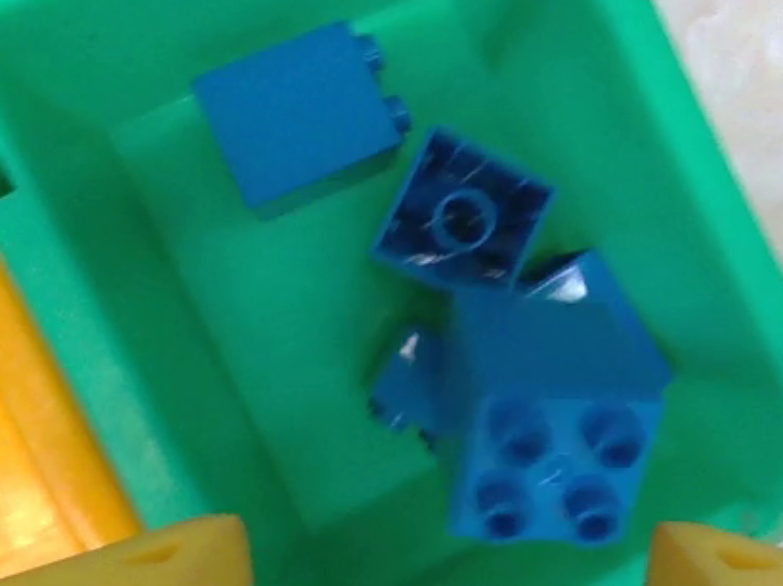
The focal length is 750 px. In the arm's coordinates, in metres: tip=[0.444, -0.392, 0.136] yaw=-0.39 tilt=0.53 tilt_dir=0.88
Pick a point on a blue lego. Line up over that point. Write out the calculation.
Blue lego: pixel (298, 113)
Spot straight below the gripper: (378, 428)
Gap right in the image ≈ -0.021 m
Gap up in the image ≈ 0.076 m
Image right, in the arm's axes = (cos(yaw), sin(yaw)) = (cos(-0.39), sin(-0.39)) = (0.925, -0.380)
Image up, in the arm's axes = (-sin(yaw), cos(yaw)) = (0.380, 0.925)
Move = gap right × image right + gap up × image up = -0.021 × (0.925, -0.380) + 0.076 × (0.380, 0.925) = (0.009, 0.078) m
Goal = tip + move = (0.444, -0.392) + (0.009, 0.078) = (0.453, -0.314) m
Length of the move = √(0.009² + 0.078²) = 0.079 m
Lined up before the move (within 0.02 m)? 0.079 ≥ 0.02, so no
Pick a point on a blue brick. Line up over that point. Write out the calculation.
Blue brick: pixel (550, 399)
Spot straight below the gripper: (378, 428)
Gap right in the image ≈ 0.024 m
Gap up in the image ≈ 0.015 m
Image right, in the arm's axes = (cos(yaw), sin(yaw)) = (cos(-0.39), sin(-0.39)) = (0.925, -0.380)
Image up, in the arm's axes = (-sin(yaw), cos(yaw)) = (0.380, 0.925)
Move = gap right × image right + gap up × image up = 0.024 × (0.925, -0.380) + 0.015 × (0.380, 0.925) = (0.028, 0.005) m
Goal = tip + move = (0.444, -0.392) + (0.028, 0.005) = (0.472, -0.387) m
Length of the move = √(0.028² + 0.005²) = 0.028 m
Lined up before the move (within 0.02 m)? 0.028 ≥ 0.02, so no
